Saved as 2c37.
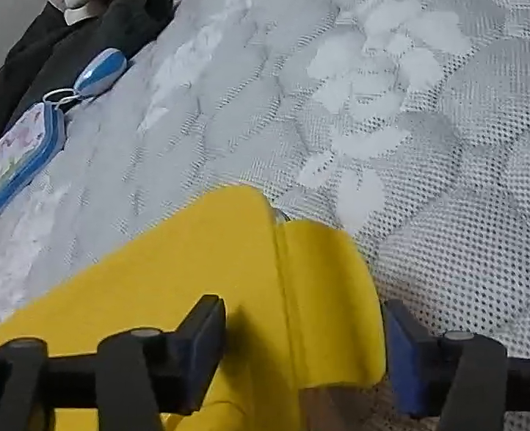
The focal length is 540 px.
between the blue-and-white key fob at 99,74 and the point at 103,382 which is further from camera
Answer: The blue-and-white key fob at 99,74
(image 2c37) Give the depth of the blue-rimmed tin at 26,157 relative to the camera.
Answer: About 65.2 centimeters
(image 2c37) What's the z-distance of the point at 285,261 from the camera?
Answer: About 15.8 centimeters
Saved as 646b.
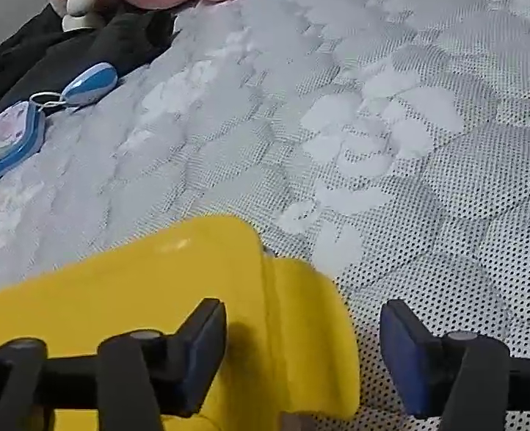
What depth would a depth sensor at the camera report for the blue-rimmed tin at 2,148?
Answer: About 63.8 centimeters
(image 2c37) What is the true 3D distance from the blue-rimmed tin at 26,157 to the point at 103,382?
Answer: About 64.3 centimeters
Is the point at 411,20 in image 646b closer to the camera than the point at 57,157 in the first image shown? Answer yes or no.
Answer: Yes
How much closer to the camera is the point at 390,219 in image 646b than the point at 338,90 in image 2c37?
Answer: 6.2 centimeters
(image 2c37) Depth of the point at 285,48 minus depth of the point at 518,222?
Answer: About 22.9 centimeters
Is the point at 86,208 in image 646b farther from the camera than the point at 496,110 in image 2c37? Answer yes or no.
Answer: Yes
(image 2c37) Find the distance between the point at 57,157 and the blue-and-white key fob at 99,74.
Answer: About 12.2 centimeters
